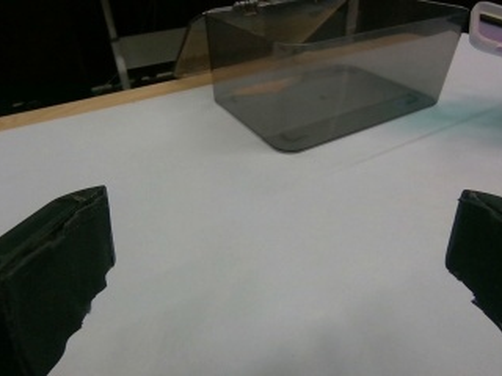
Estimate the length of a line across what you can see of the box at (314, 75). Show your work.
Real size ≈ 25.2 cm
Endpoints: (214, 75), (444, 75)
Size in pixels = 444 - 214 = 230 px
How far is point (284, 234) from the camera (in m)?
0.24
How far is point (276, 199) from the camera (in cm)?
26.9
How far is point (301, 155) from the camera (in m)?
0.32
